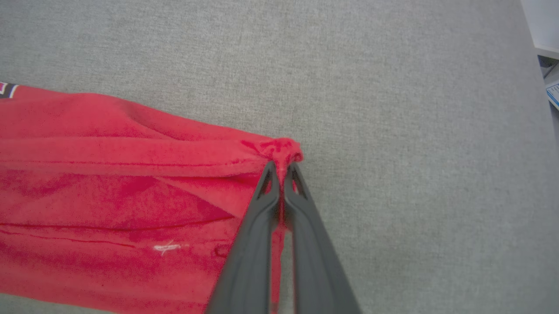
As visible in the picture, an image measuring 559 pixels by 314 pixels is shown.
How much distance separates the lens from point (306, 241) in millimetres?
64

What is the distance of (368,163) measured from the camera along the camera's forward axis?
0.166 metres

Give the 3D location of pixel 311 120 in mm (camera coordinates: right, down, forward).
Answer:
(26, -28, 169)

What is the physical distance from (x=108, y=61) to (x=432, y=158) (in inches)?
10.82

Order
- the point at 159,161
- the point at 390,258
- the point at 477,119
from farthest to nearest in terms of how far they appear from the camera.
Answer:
the point at 477,119 → the point at 390,258 → the point at 159,161

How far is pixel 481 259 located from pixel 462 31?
0.209m

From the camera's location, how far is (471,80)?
0.189 meters

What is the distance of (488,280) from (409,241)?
0.241 ft

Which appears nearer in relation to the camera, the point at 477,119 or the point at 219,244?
the point at 219,244

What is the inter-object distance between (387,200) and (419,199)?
27mm

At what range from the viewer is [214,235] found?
14.2 cm

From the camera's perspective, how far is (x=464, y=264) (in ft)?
0.523

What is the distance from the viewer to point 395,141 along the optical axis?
6.73 inches

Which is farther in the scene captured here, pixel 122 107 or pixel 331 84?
pixel 331 84

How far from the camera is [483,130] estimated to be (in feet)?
0.590

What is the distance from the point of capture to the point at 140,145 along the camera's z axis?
13.0 cm

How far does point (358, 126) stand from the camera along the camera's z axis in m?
0.171

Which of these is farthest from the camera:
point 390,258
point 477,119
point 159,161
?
point 477,119

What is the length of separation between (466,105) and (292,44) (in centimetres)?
16.2

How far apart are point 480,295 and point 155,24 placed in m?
0.345

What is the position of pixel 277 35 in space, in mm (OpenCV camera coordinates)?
(-1, -104, 183)

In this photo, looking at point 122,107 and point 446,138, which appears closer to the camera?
point 122,107

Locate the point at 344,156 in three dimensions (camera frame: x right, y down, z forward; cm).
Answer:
(5.1, 0.1, 16.6)
